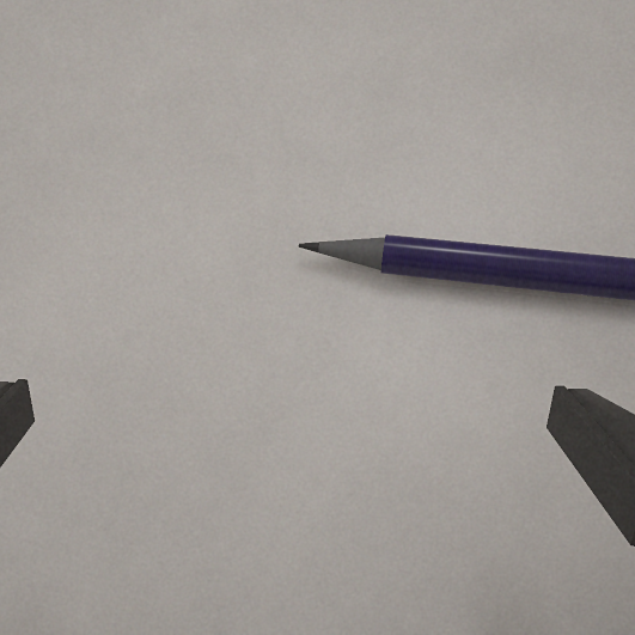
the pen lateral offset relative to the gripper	5.8 cm right
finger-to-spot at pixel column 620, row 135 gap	13.9 cm
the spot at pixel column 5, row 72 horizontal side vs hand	left
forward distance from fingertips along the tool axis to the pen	5.4 cm
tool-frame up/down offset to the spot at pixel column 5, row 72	5.4 cm up
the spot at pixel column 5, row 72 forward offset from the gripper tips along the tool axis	14.8 cm
